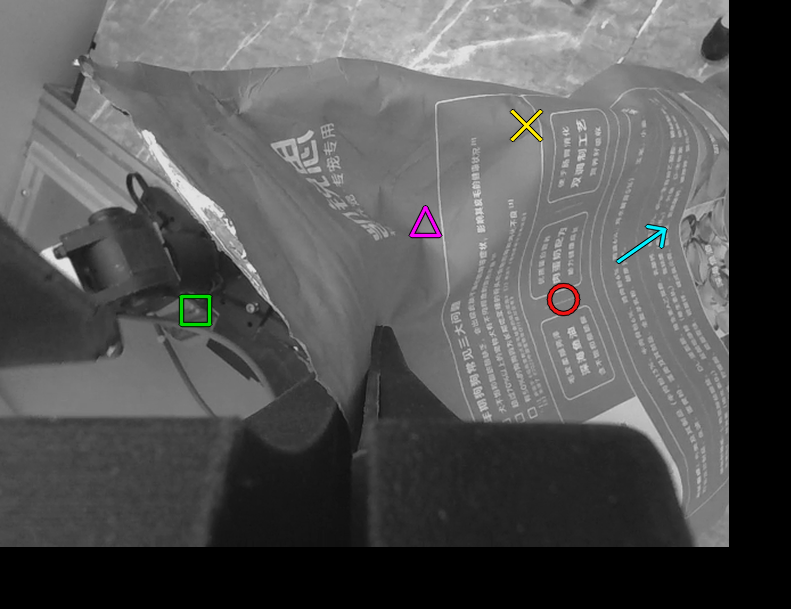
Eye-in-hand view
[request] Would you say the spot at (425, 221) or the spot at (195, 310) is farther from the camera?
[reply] spot at (195, 310)
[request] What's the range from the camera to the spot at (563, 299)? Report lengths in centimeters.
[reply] 16.9
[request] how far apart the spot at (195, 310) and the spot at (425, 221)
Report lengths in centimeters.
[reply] 44.8
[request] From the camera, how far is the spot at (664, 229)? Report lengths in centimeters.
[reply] 18.9
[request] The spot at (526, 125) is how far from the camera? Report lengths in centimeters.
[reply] 15.3
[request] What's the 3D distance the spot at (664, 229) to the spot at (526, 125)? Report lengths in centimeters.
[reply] 8.2
